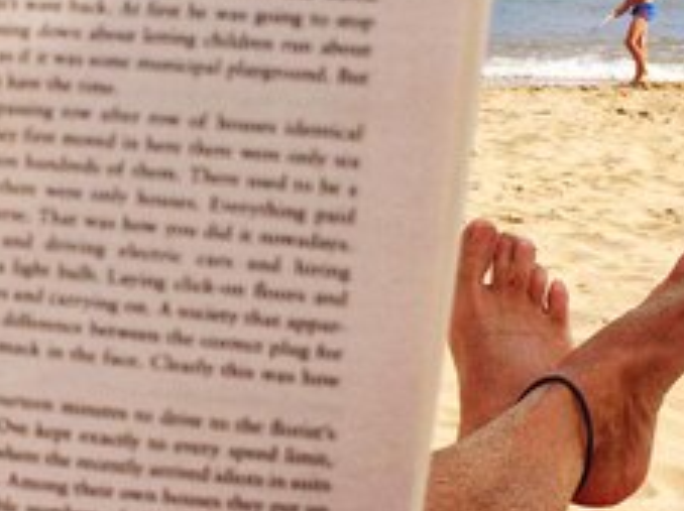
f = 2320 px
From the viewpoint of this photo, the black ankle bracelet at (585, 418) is 167.9 cm away.
